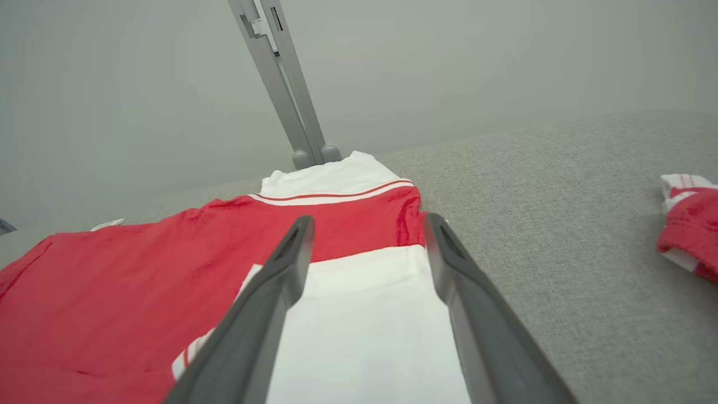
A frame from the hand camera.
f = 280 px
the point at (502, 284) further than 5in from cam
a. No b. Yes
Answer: b
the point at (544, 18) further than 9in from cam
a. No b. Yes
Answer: b
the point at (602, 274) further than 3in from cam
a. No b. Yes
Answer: b
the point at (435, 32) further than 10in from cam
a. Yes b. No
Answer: a
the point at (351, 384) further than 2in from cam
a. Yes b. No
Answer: a
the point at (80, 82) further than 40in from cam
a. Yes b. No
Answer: b
